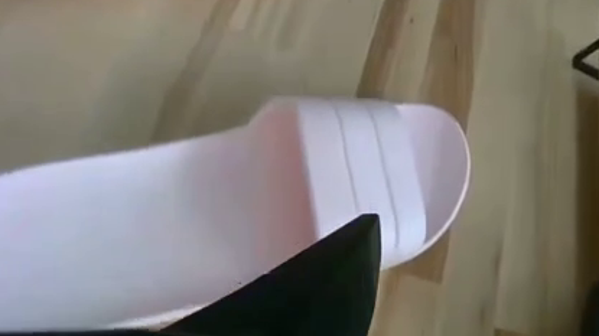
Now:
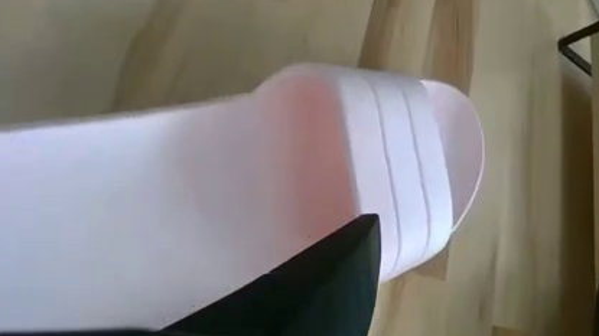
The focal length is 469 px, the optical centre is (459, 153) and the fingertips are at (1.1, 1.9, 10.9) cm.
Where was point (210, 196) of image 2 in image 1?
[211, 210]
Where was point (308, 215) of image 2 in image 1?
[290, 227]
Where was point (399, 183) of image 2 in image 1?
[363, 197]
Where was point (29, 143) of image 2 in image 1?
[62, 174]
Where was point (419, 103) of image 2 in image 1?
[389, 126]
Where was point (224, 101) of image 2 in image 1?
[220, 133]
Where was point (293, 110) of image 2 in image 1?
[276, 138]
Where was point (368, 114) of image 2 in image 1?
[330, 138]
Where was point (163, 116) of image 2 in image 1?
[174, 147]
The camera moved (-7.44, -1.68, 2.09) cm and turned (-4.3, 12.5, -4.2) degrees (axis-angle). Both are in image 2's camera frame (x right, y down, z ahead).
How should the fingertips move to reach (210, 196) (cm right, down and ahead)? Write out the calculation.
Same point in image 1: (211, 210)
Lens distortion: small
Corrected for the turn = (211, 210) rotated by (4.3, -12.5, 4.2) degrees = (59, 155)
Disparity in x = 59 - 210 = -151 px
Pixels from centre = 59 - 459 = -400 px
Depth = (focal length × move right - pixels from centre × move ahead) / disparity = (469 × (-7.44) - (-400) × 2.09) / (-151) = (-3489.36 - (-836)) / (-151) = -2653.36 / (-151) = 17.6 cm
Right of the camera = (x - centre x) × depth / focal length = (210 - 459) × 17.6 / 469 = -9.3 cm
Down from the camera = (y - centre y) × depth / focal length = (196 - 153) × 17.6 / 469 = 1.6 cm
From the fingertips = (right, down, depth) - fingertips = (-9.3, 1.6, 17.6) - (1.1, 1.9, 10.9) = (-10.4, -0.3, 6.7) cm
Is that point where the fingertips would close? no
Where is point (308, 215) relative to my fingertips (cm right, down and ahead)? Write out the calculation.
Same point in image 1: (290, 227)
Lens distortion: small
Corrected for the turn = (290, 227) rotated by (4.3, -12.5, 4.2) degrees = (160, 180)
Disparity in x = 160 - 308 = -148 px
Pixels from centre = 160 - 459 = -299 px
Depth = (focal length × move right - pixels from centre × move ahead) / disparity = (469 × (-7.44) - (-299) × 2.09) / (-148) = (-3489.36 - (-624.91)) / (-148) = -2864.45 / (-148) = 19.4 cm
Right of the camera = (x - centre x) × depth / focal length = (308 - 459) × 19.4 / 469 = -6.2 cm
Down from the camera = (y - centre y) × depth / focal length = (215 - 153) × 19.4 / 469 = 2.6 cm
From the fingertips = (right, down, depth) - fingertips = (-6.2, 2.6, 19.4) - (1.1, 1.9, 10.9) = (-7.3, 0.7, 8.5) cm
Is that point where the fingertips would close? no
